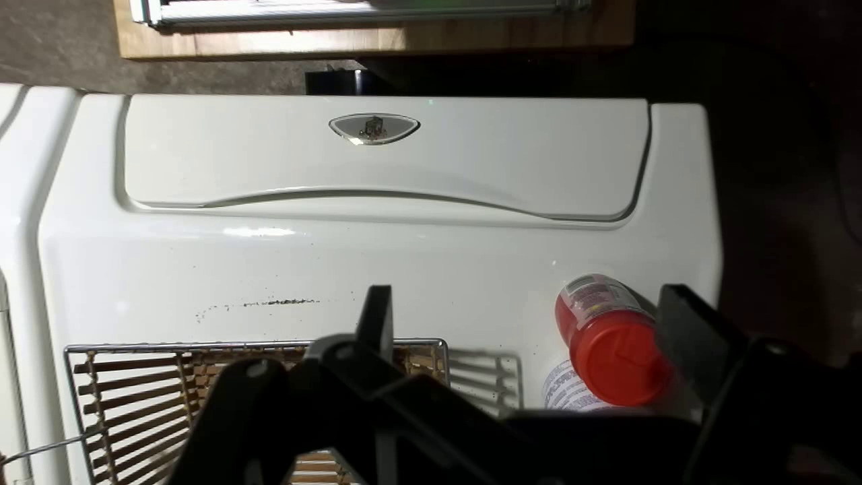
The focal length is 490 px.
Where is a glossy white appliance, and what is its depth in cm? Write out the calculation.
Location: (240, 206)
Edges: (41, 267), (717, 224)
Size in pixels = √((717 - 41)² + (267 - 224)²) = 677 px
Actual size ≈ 71.9 cm
Depth = focal length × actual size / size in pixels = 490 × 71.9 / 677 = 52.0 cm
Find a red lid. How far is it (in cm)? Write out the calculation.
Location: (623, 371)
Edges: (599, 316), (640, 405)
Size in pixels = √((640 - 599)² + (405 - 316)²) = 98 px
Actual size ≈ 7.2 cm
Depth = focal length × actual size / size in pixels = 490 × 7.2 / 98 = 36.0 cm
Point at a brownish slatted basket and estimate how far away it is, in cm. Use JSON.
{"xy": [142, 384], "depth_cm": 51.6}
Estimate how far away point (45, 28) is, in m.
1.246
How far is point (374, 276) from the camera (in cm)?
51.7
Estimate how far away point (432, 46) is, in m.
0.551
